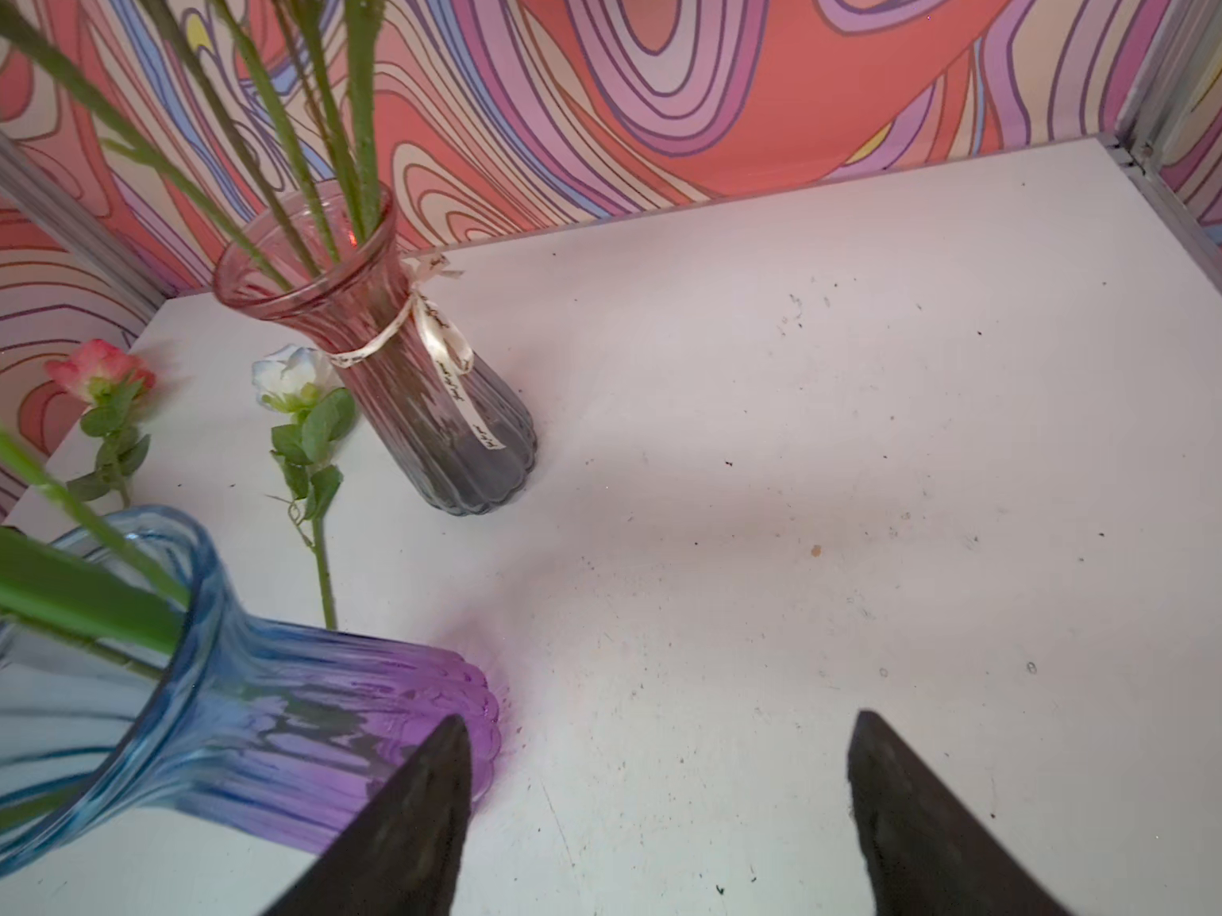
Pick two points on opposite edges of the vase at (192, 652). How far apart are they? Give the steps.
True size ≈ 10.6 cm
Edges: (177, 511), (211, 821)
Size in the image = √((211 - 177)² + (821 - 511)²) = 312 px
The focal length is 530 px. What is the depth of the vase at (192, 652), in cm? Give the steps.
Distance from the camera = focal length · true size / size in the image = 530 · 10.6 / 312 = 18.0 cm
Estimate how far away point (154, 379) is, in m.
0.62
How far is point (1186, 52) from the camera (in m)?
0.47
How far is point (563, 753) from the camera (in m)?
0.32
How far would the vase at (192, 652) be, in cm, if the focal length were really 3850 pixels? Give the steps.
Distance from the camera = focal length · true size / size in the image = 3850 · 10.6 / 312 = 130.8 cm
